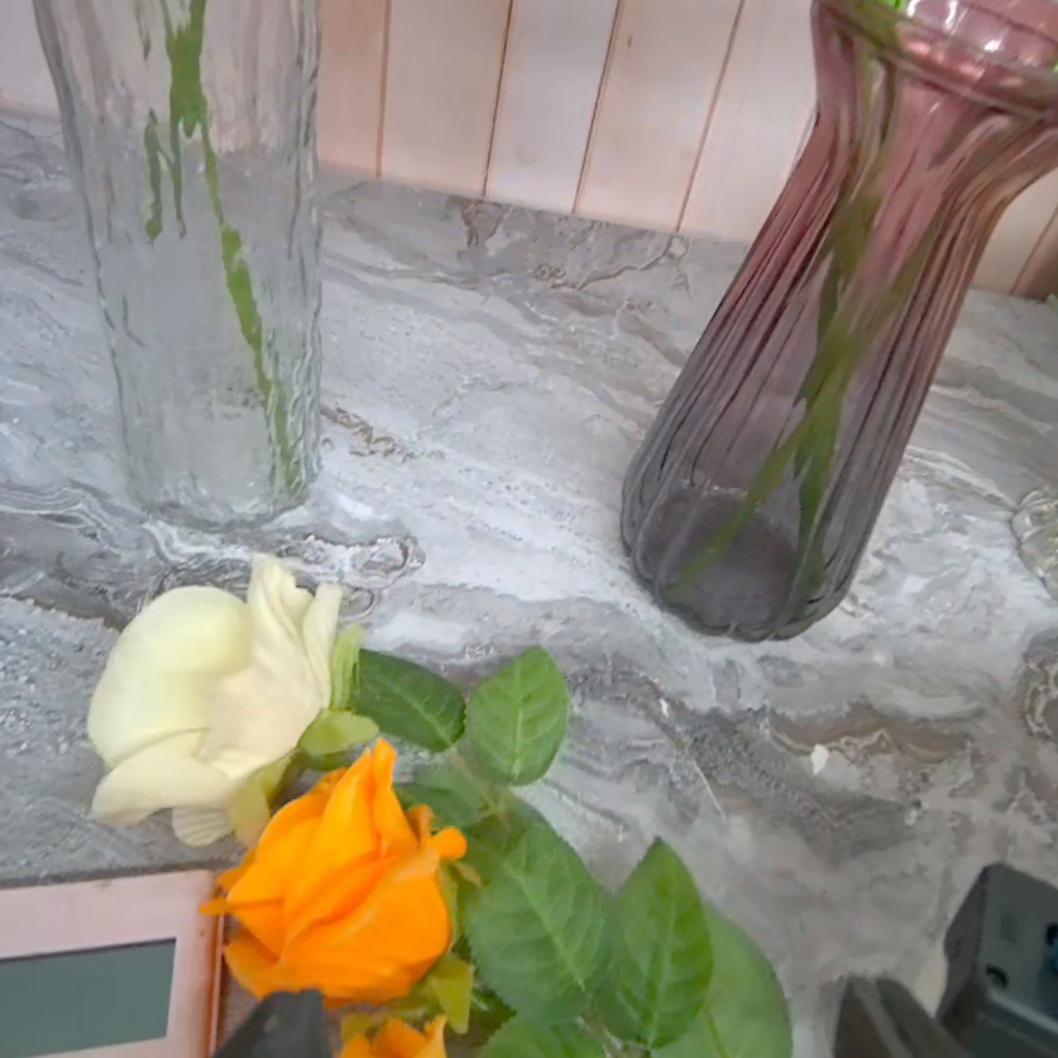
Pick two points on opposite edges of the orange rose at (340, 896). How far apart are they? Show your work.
Actual size ≈ 4.8 cm
Endpoints: (275, 814), (412, 986)
Apparent size = √((412 - 275)² + (986 - 814)²) = 220 px
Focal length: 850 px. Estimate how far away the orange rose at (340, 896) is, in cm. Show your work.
Depth = focal length · actual size / apparent size = 850 · 4.8 / 220 = 18.5 cm
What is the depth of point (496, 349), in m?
0.438
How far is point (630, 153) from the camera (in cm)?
57.8
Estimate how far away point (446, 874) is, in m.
0.209
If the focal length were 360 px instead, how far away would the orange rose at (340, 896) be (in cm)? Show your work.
Depth = focal length · actual size / apparent size = 360 · 4.8 / 220 = 7.9 cm
